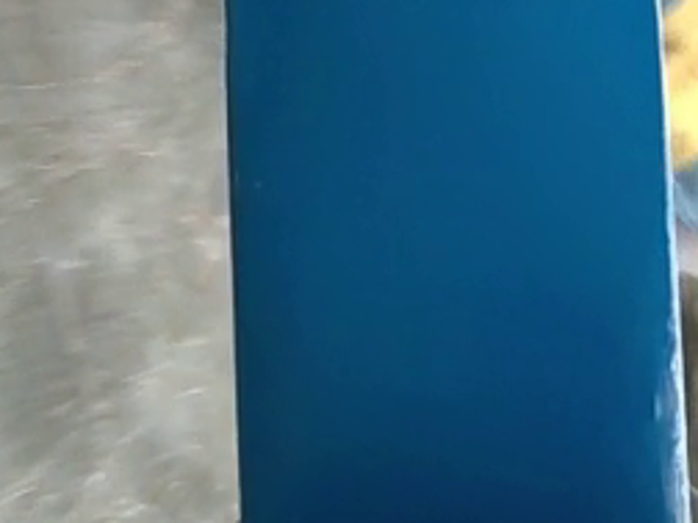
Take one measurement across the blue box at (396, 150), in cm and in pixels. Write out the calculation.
True size ~ 3.3 cm
Opposite edges: (229, 156), (667, 142)
Size in pixels = sqrt((667 - 229)**2 + (156 - 142)**2) = 438 px
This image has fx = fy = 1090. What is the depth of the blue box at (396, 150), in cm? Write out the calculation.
Depth = focal length * true size / size in pixels = 1090 * 3.3 / 438 = 8.2 cm
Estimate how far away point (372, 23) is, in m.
0.08
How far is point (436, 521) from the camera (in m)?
0.08
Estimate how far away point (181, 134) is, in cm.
32.0
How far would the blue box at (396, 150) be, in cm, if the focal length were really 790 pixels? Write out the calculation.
Depth = focal length * true size / size in pixels = 790 * 3.3 / 438 = 6.0 cm
